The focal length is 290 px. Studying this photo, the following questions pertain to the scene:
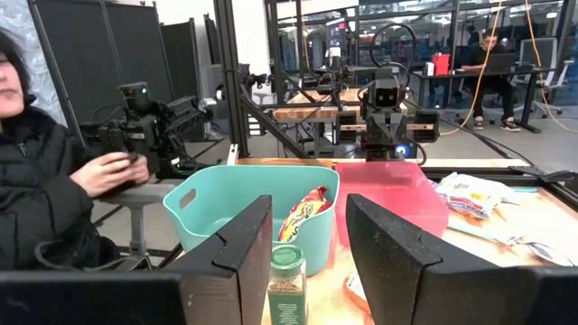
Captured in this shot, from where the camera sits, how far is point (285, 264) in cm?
32.4

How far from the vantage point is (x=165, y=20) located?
354.5 cm

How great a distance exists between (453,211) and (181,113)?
2.552 feet

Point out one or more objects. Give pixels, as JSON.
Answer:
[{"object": "seated person", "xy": [45, 171]}]

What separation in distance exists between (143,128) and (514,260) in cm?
77.5

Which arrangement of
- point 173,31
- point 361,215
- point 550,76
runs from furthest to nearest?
point 550,76, point 173,31, point 361,215

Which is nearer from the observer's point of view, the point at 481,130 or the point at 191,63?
the point at 191,63

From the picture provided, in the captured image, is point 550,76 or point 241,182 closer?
point 241,182

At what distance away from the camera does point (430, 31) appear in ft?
13.198

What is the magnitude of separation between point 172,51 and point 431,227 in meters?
3.614

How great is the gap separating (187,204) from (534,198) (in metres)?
0.710

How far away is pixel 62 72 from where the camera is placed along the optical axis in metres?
2.192

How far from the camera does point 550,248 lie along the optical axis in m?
0.457

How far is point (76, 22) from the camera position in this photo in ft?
7.558

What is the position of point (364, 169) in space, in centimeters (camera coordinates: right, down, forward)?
(18.9, 2.0, 72.0)

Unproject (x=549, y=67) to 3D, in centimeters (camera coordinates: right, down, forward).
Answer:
(344.7, -122.8, 382.8)

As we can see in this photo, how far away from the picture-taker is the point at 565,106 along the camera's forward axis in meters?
4.176

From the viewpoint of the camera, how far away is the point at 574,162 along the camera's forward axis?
2.745 metres
